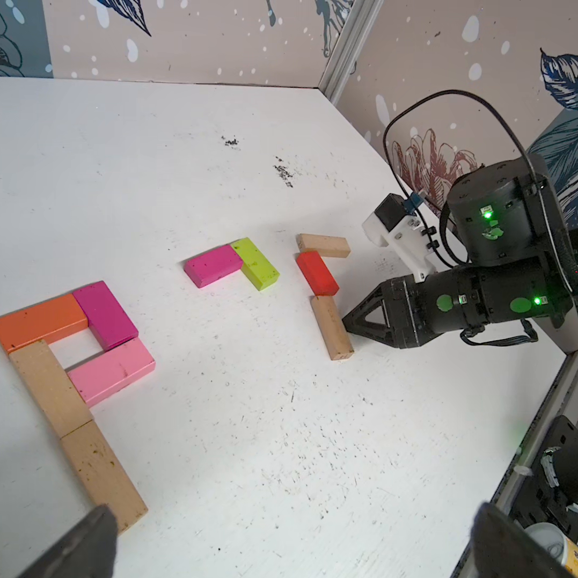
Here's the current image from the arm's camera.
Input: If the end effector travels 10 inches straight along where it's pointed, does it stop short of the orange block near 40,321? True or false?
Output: false
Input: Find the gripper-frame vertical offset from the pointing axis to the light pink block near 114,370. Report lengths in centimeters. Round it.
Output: 8 down
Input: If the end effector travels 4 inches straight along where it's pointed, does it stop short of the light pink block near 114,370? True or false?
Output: true
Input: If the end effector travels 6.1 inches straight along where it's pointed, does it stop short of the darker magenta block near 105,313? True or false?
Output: true
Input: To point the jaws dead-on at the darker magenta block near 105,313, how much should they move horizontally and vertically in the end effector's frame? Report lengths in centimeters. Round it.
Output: 16 left; 5 down
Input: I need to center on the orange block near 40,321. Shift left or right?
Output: left
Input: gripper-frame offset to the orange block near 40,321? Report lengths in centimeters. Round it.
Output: 20 left; 5 down; 20 forward
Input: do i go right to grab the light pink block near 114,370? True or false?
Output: false
